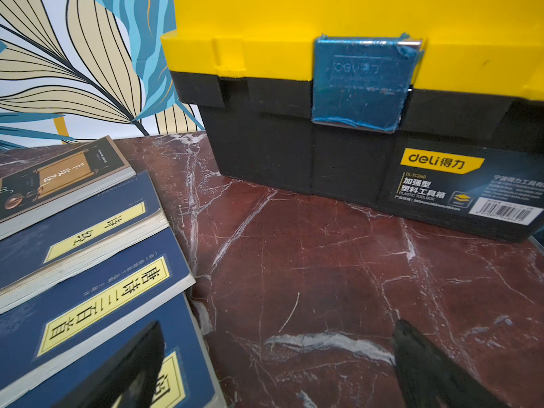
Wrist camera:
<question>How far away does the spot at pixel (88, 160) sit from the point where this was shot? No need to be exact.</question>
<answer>Close to 34 centimeters.</answer>
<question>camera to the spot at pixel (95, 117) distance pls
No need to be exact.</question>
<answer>I'd say 43 centimeters.</answer>
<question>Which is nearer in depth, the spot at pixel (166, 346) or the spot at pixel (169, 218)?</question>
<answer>It's the spot at pixel (166, 346).</answer>
